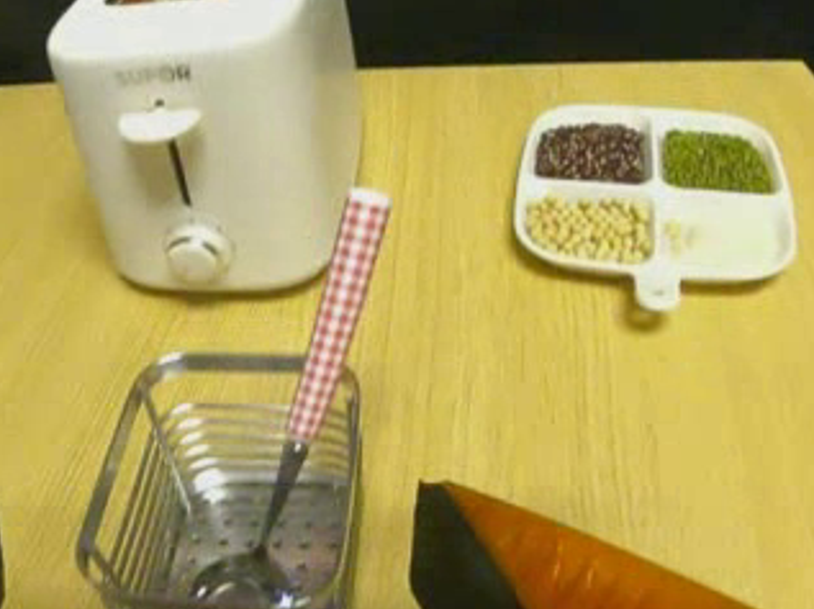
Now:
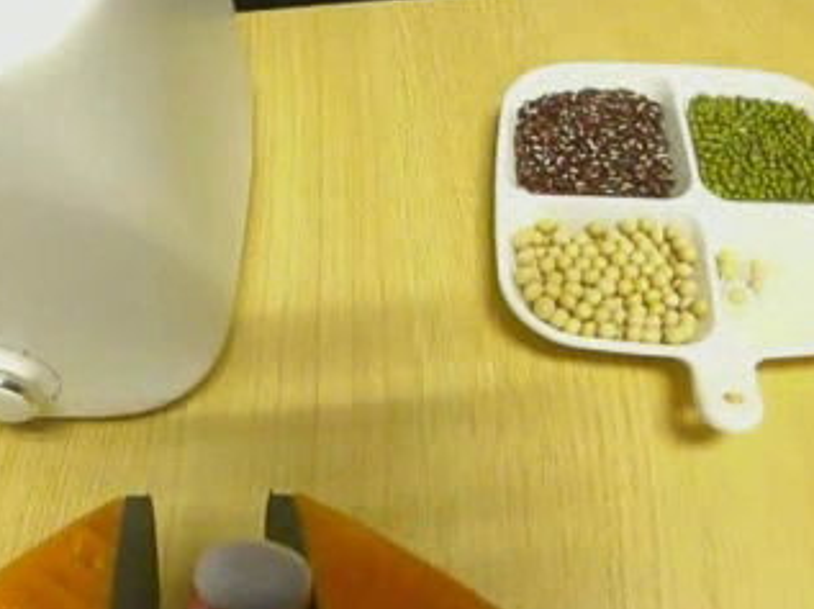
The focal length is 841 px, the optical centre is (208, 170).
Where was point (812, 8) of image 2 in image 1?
[785, 79]
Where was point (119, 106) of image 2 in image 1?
[296, 81]
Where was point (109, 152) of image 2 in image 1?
[288, 106]
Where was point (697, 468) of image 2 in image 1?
[640, 345]
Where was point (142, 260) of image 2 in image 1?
[296, 178]
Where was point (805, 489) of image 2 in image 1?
[715, 362]
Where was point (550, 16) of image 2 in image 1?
[580, 79]
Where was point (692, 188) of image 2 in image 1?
[653, 181]
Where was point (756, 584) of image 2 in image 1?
[676, 414]
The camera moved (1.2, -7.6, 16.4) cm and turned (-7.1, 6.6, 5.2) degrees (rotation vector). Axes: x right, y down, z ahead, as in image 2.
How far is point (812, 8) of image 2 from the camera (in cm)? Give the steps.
Match in image 1: (785, 79)
Lens distortion: too large to triangulate
Depth ≈ 37.4 cm
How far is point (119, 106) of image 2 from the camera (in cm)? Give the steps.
Match in image 1: (296, 81)
Lens distortion: too large to triangulate
Depth ≈ 20.4 cm
